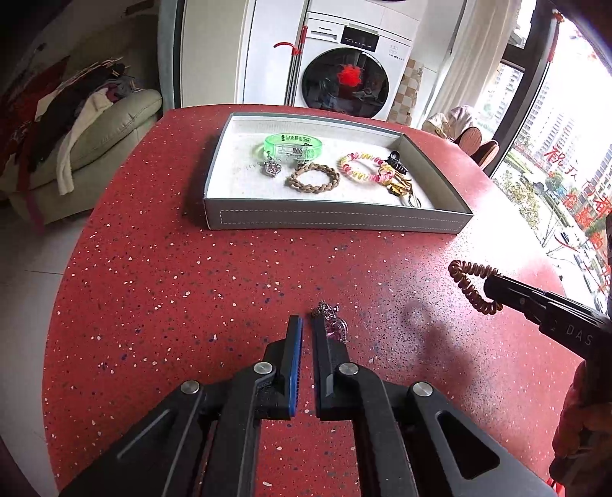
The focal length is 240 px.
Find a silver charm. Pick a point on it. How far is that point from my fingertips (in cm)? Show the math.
Where the fingertips would meet: pixel (308, 322), depth ≈ 13.1 cm
Silver charm: pixel (336, 327), depth ≈ 16.1 cm
Forward = object depth - fingertip depth = 16.1 - 13.1 = 3.0 cm
Right of the fingertips ≈ 2.0 cm
Down from the fingertips ≈ 1.1 cm
Straight-line distance = √(forward² + right² + down²) = √(3.0² + 2.0² + 1.1²) = 3.8 cm
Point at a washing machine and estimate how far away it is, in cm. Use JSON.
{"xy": [351, 64], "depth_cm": 91.1}
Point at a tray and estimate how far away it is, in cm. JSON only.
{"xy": [249, 187], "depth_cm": 23.1}
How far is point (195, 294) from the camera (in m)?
0.157
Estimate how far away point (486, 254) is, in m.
0.250
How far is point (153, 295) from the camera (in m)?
0.150
